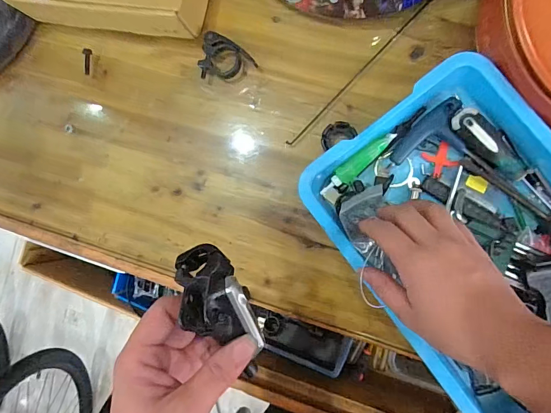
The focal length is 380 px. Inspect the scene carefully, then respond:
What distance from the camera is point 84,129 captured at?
0.477 m

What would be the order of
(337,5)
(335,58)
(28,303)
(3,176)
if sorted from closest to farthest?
(337,5) < (335,58) < (3,176) < (28,303)

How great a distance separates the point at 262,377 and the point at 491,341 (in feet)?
1.002

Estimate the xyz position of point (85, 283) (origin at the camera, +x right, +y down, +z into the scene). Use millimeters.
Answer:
(-407, 165, 803)

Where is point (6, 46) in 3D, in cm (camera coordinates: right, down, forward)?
(-34.9, -20.9, 48.8)

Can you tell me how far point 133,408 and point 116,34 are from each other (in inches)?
16.94

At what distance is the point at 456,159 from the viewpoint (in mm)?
390

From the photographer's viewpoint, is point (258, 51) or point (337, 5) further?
point (258, 51)

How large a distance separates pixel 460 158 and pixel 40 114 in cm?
51.2

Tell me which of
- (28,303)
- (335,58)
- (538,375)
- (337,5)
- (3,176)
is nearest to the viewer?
(538,375)

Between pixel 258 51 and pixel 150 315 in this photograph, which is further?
pixel 258 51

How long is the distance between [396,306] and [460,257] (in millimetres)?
64

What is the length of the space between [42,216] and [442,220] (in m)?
0.473

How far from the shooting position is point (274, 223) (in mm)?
438

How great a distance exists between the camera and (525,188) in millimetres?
374

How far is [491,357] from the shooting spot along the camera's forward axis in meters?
0.250

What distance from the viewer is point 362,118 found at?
0.428 meters

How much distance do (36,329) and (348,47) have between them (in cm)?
151.8

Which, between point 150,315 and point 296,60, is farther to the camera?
point 296,60

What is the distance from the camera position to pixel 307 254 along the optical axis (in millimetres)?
429

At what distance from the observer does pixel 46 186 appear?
0.482 m

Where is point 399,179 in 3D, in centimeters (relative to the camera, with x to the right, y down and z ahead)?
(13.4, -2.9, 40.5)

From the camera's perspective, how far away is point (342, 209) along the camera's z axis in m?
0.361
